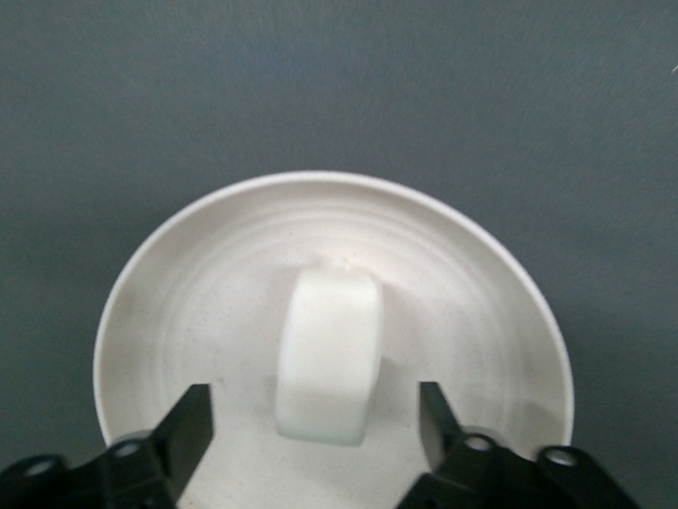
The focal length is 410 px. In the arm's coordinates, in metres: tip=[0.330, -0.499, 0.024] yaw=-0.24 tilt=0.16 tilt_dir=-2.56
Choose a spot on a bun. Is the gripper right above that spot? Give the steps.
Bun: at (328, 354)
Where the gripper would land: (316, 414)
Offset right in the image ≈ 0.006 m
Offset up in the image ≈ 0.026 m
Image right, in the arm's axes = (cos(yaw), sin(yaw)) = (cos(-0.24), sin(-0.24)) = (0.971, -0.238)
Image up, in the arm's axes = (-sin(yaw), cos(yaw)) = (0.238, 0.971)
Move = offset right × image right + offset up × image up = 0.006 × (0.971, -0.238) + 0.026 × (0.238, 0.971) = (0.012, 0.024) m
Target = tip + move = (0.330, -0.499) + (0.012, 0.024) = (0.342, -0.475) m
Distance to move = √(0.012² + 0.024²) = 0.027 m
Lined up (within 0.02 m)? 0.027 ≥ 0.02, so no
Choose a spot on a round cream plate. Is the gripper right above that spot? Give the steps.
Round cream plate: at (191, 227)
Where the gripper would land: (316, 414)
Offset right in the image ≈ -0.050 m
Offset up in the image ≈ 0.074 m
Image right, in the arm's axes = (cos(yaw), sin(yaw)) = (cos(-0.24), sin(-0.24)) = (0.971, -0.238)
Image up, in the arm's axes = (-sin(yaw), cos(yaw)) = (0.238, 0.971)
Move = offset right × image right + offset up × image up = -0.050 × (0.971, -0.238) + 0.074 × (0.238, 0.971) = (-0.031, 0.084) m
Target = tip + move = (0.330, -0.499) + (-0.031, 0.084) = (0.299, -0.415) m
Distance to move = √((-0.031)² + 0.084²) = 0.090 m
Lined up (within 0.02 m)? 0.090 ≥ 0.02, so no
